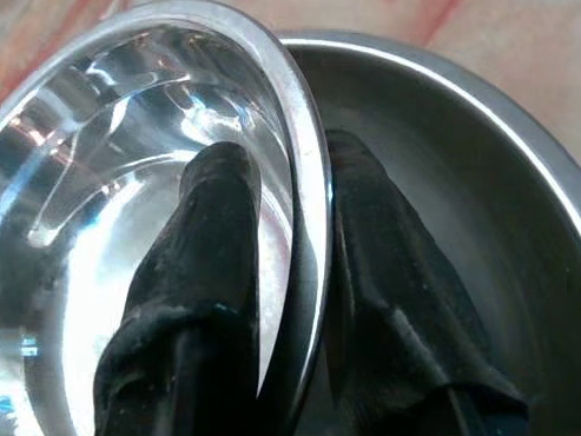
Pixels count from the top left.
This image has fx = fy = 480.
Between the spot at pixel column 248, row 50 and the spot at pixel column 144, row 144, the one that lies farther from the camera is the spot at pixel column 144, row 144.
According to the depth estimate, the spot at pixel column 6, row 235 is 0.156 meters from the camera.
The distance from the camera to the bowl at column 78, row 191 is 0.158 meters.
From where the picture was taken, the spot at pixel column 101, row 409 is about 0.061 meters away.
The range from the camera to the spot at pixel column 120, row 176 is 0.155 meters.
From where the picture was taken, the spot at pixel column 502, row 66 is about 0.125 meters away.
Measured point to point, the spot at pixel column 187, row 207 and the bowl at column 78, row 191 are 0.106 meters apart.
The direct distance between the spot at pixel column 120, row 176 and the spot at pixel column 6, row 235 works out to 0.045 meters.
